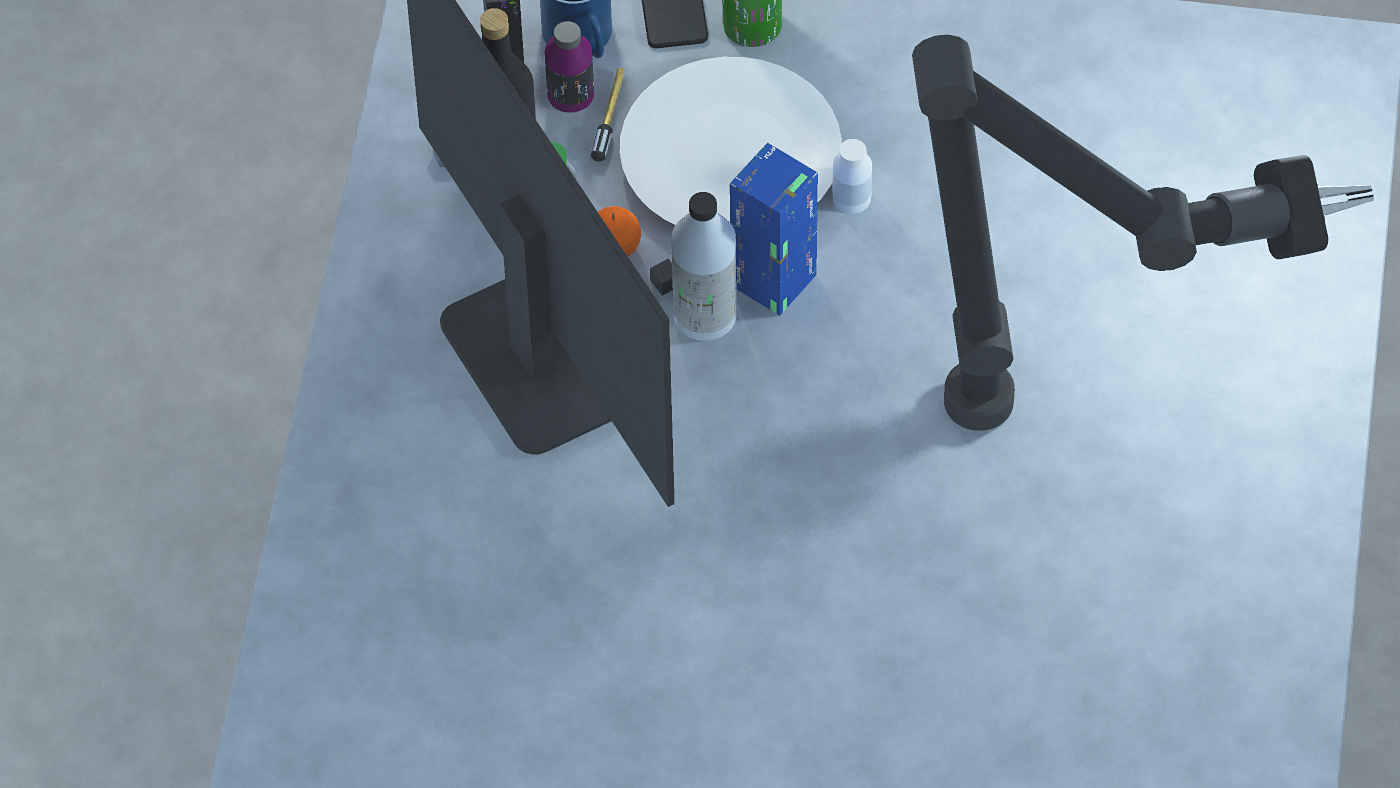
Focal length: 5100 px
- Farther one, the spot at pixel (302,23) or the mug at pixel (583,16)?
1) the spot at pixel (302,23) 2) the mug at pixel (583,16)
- 1
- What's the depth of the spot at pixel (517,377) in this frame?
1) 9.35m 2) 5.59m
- 2
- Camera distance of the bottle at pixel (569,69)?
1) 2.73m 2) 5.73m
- 2
